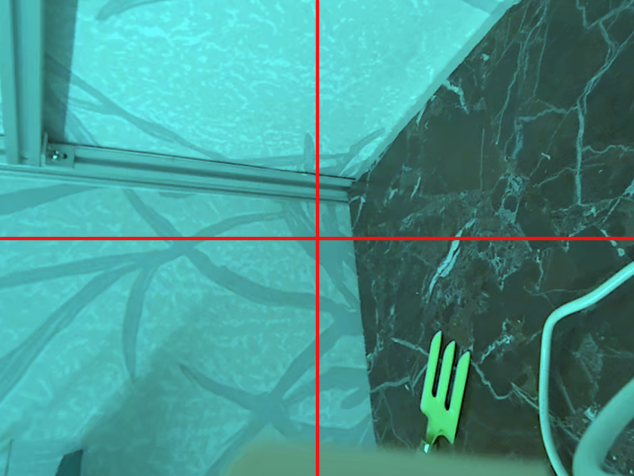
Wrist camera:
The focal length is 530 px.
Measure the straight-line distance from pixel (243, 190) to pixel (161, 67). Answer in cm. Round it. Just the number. 22
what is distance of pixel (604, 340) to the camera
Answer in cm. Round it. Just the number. 36
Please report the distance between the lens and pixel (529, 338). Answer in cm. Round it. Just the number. 44
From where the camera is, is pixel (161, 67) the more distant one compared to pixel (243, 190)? Nope.
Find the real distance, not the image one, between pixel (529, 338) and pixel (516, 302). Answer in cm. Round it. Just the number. 3
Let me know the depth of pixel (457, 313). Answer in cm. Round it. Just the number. 55
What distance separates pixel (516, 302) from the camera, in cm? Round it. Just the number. 46
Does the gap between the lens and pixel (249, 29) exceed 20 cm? Yep.
